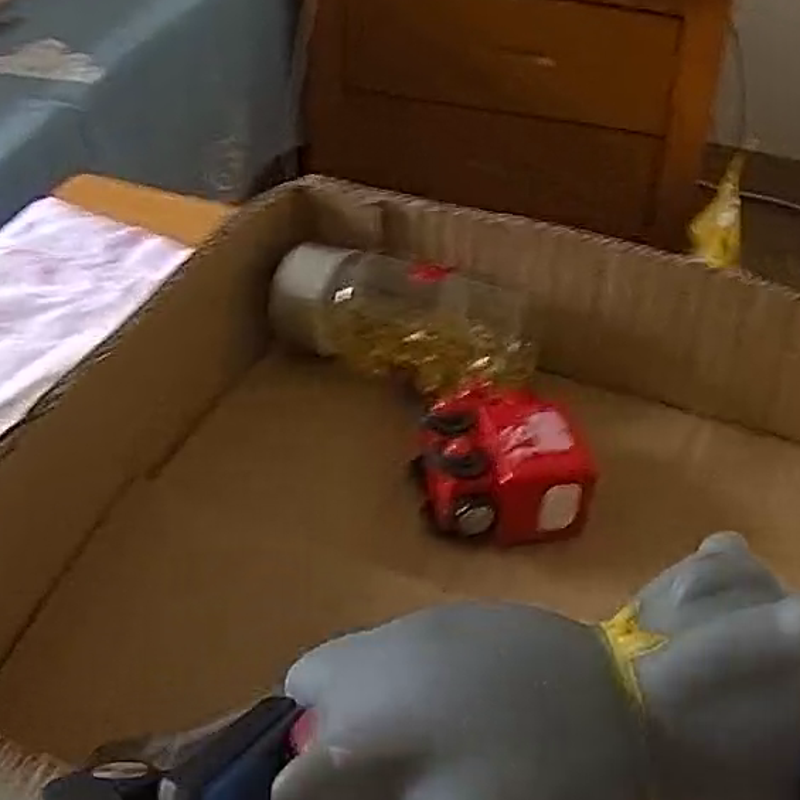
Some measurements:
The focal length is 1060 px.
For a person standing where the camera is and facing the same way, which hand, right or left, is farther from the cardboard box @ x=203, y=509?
right
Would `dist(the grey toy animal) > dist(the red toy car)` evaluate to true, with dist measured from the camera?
no
